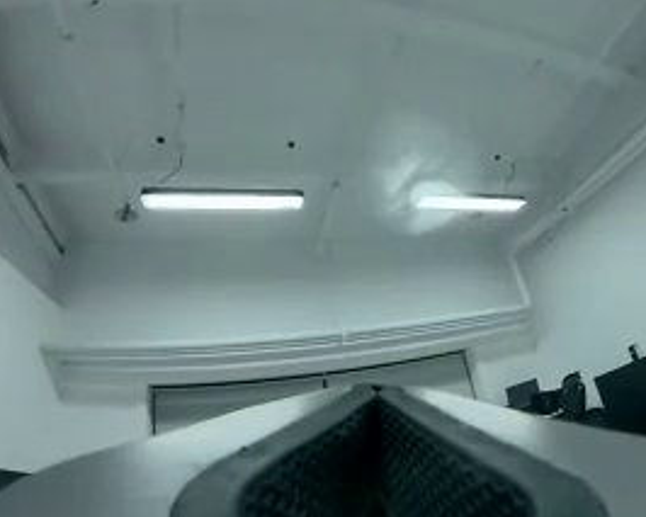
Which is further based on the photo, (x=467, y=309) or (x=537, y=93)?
(x=467, y=309)

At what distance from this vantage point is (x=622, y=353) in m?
3.127

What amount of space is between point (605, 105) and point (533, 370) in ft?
11.299

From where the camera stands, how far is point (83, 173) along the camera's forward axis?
2.812m

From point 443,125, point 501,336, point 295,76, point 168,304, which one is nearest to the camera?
point 295,76

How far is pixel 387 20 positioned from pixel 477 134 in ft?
5.349

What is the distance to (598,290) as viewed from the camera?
3.421 m

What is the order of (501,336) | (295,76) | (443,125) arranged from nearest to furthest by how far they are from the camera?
(295,76)
(443,125)
(501,336)

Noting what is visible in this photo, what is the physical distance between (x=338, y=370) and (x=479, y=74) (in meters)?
3.416

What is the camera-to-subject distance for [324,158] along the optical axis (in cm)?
325.3

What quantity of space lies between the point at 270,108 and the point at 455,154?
1868 mm

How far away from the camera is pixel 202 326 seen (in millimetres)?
3741

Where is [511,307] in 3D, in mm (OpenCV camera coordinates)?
(2261, 641, 4093)

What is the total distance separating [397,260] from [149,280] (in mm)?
2782

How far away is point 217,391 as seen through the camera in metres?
3.917

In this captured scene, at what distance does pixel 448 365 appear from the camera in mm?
4457

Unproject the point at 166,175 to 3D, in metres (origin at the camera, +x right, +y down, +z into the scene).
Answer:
(-1.380, -0.692, 3.080)

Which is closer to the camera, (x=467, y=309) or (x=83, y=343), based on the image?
(x=83, y=343)

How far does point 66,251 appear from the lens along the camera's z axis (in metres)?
3.762

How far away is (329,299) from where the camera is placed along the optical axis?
4.044 m

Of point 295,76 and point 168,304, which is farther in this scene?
point 168,304

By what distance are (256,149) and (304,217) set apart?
107.5 cm

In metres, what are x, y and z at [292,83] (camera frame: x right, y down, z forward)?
(-0.253, -1.295, 2.546)
